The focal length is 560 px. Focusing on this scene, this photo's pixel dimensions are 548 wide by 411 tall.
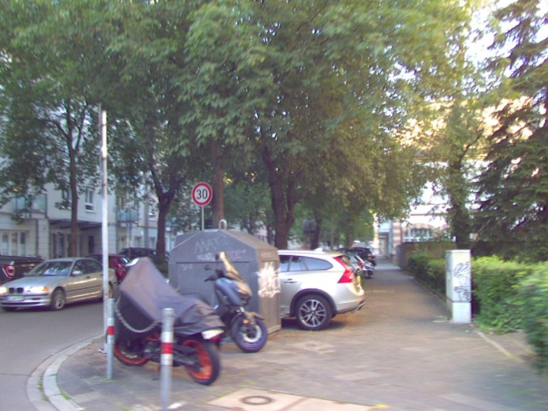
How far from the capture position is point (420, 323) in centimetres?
1127

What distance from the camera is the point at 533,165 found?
65.6 ft

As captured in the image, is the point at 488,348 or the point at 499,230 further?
the point at 499,230

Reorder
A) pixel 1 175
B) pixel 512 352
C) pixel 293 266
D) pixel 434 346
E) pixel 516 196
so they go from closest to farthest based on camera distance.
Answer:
pixel 512 352 → pixel 434 346 → pixel 293 266 → pixel 516 196 → pixel 1 175

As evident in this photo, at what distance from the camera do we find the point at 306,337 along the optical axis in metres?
9.25

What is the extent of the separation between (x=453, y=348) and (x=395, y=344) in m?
0.80

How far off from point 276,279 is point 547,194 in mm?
13306

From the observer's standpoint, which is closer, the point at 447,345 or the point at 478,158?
the point at 447,345

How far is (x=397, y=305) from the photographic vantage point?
50.0 feet

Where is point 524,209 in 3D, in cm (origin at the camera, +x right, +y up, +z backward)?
(825, -19, -1977)

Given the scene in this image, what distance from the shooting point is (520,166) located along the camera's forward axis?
67.6ft

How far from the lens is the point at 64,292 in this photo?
1461cm

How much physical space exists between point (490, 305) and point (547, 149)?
1135 cm

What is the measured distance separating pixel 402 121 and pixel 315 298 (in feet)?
11.9

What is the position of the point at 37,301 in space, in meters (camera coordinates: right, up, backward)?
(-6.44, -2.54, -14.52)

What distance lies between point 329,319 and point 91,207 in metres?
29.8

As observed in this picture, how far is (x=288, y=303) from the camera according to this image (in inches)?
423

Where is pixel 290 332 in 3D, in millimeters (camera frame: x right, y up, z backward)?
(293, -2213, -10019)

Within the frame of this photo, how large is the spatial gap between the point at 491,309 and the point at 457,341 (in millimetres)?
1827

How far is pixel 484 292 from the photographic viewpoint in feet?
36.4

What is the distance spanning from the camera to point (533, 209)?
1946cm

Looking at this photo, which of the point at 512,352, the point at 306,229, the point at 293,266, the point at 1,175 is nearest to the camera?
the point at 512,352
